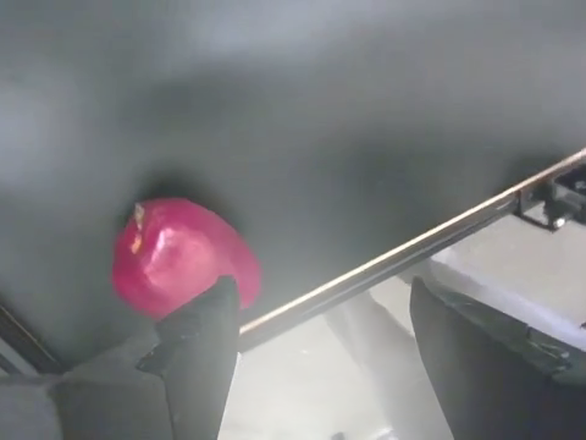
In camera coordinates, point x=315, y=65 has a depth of 24.2 cm.
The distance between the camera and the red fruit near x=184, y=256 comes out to 20.6 cm.
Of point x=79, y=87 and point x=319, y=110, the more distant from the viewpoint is point x=319, y=110.
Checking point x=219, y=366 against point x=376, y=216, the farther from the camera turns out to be point x=376, y=216.
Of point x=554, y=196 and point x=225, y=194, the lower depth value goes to point x=225, y=194.
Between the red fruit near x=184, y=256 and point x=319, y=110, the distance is 12.5 cm.
